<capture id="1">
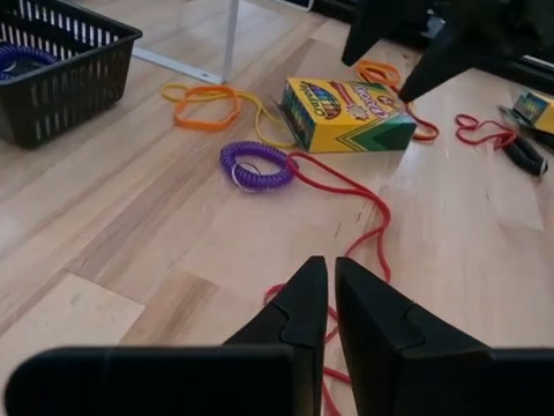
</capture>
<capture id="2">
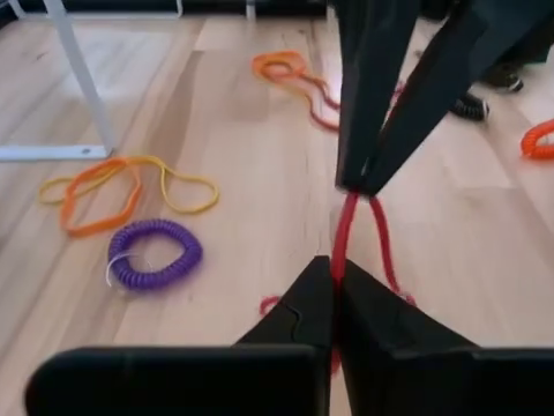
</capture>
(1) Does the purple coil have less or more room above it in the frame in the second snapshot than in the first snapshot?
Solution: more
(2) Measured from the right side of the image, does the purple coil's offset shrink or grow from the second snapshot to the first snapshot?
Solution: shrink
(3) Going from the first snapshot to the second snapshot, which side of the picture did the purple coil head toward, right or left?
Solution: left
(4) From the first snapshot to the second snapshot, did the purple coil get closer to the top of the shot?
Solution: no
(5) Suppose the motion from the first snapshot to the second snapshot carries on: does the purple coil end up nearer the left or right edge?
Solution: left
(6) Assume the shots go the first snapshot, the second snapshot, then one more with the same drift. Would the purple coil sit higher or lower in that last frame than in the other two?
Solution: lower
